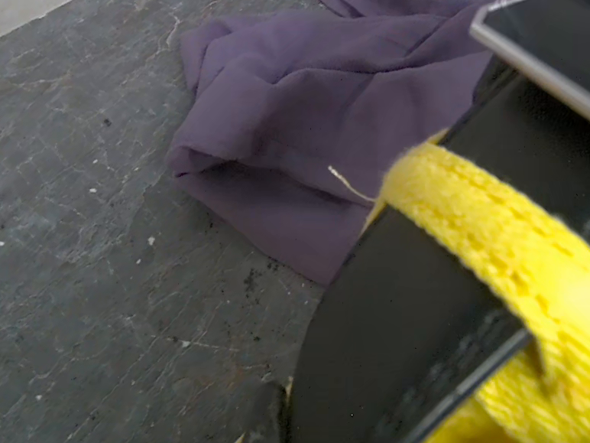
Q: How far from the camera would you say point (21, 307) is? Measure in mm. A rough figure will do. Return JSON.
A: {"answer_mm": 374}
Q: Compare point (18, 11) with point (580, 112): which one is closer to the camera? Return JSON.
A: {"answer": "point (580, 112)"}
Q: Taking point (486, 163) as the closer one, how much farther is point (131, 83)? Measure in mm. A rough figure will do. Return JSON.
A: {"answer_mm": 388}
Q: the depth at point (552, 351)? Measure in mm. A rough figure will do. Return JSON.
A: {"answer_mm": 65}
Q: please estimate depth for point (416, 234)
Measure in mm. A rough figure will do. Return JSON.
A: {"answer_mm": 77}
